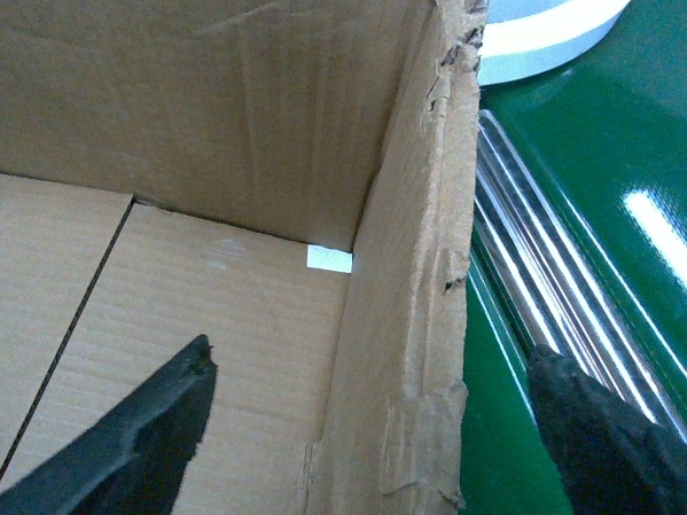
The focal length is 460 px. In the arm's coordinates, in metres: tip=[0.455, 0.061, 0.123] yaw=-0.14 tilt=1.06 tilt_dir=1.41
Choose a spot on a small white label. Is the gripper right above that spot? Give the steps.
Small white label: at (330, 258)
Where the gripper would land: (334, 440)
Offset right in the image ≈ -0.001 m
Offset up in the image ≈ 0.116 m
Image right, in the arm's axes = (cos(yaw), sin(yaw)) = (cos(-0.14), sin(-0.14)) = (0.990, -0.140)
Image up, in the arm's axes = (-sin(yaw), cos(yaw)) = (0.140, 0.990)
Move = offset right × image right + offset up × image up = -0.001 × (0.990, -0.140) + 0.116 × (0.140, 0.990) = (0.015, 0.115) m
Goal = tip + move = (0.455, 0.061) + (0.015, 0.115) = (0.470, 0.176) m
Length of the move = √(0.015² + 0.115²) = 0.116 m
Lined up (within 0.02 m)? 0.116 ≥ 0.02, so no
